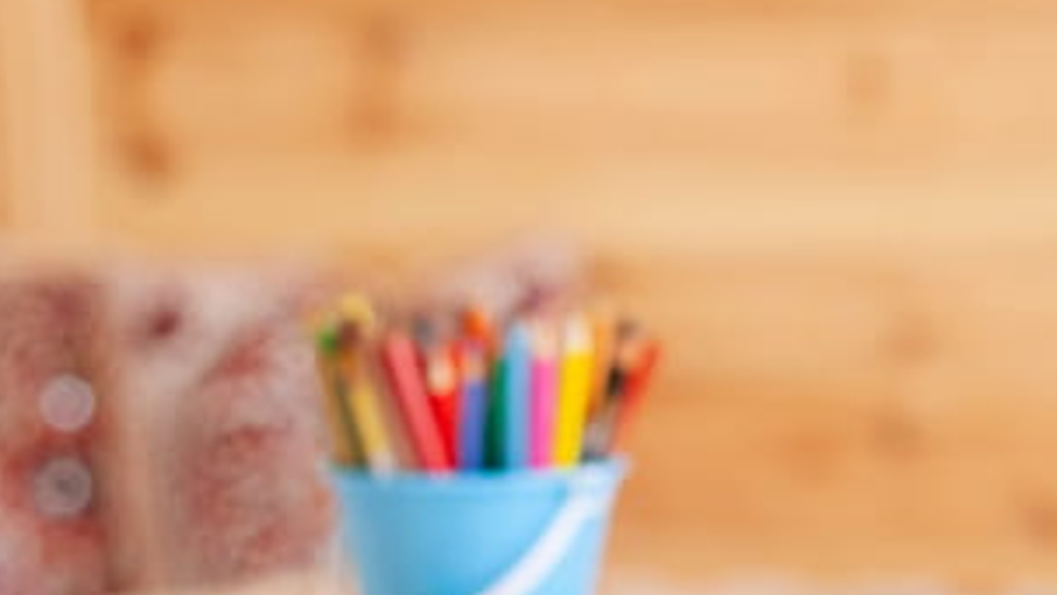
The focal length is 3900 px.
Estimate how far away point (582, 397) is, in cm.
138.7
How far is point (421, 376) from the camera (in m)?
1.364
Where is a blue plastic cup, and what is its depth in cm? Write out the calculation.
Position in the image: (484, 558)
Endpoints: (341, 526), (593, 582)
Span in pixels = sqrt((593 - 341)**2 + (582 - 526)**2) = 258 px
Physical span ~ 9.1 cm
Depth = focal length * physical span / span in pixels = 3900 * 9.1 / 258 = 137.6 cm
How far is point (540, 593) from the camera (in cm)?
137.9
